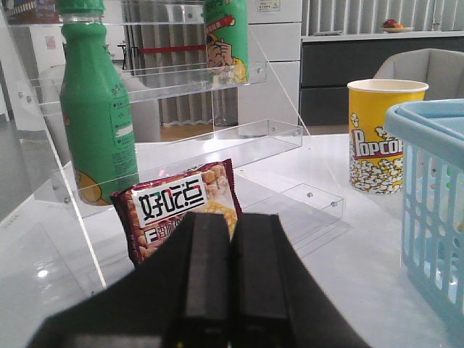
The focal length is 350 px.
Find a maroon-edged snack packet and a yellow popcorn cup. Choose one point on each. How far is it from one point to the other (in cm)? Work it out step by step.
Maroon-edged snack packet: at (152, 208), depth ≈ 35.0 cm
Yellow popcorn cup: at (375, 151), depth ≈ 56.6 cm
Gap in the image plane ≈ 31.1 cm
Depth gap = 56.6 - 35.0 = 21.6 cm
Total distance = sqrt(gap in the image plane^2 + depth gap^2) = sqrt(31.1^2 + 21.6^2) = 37.9 cm
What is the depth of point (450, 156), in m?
0.264
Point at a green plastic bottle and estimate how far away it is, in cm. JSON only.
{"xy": [94, 98], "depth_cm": 33.9}
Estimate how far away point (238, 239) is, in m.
0.098
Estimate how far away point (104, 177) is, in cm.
36.2
